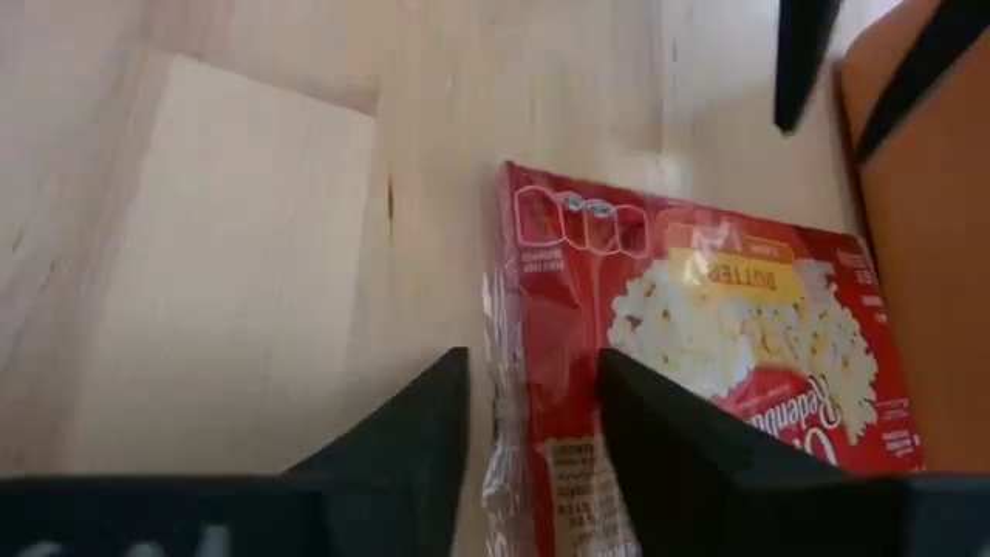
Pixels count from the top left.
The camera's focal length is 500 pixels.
How far must the end effector move forward until its tips are level with the bag located at column 727, row 334?
A. 2.3 centimeters B. 4.3 centimeters
-> A
Is the pointing axis of your fingers within 2 centimeters of the bag located at column 727, row 334?
A. No B. Yes
-> A
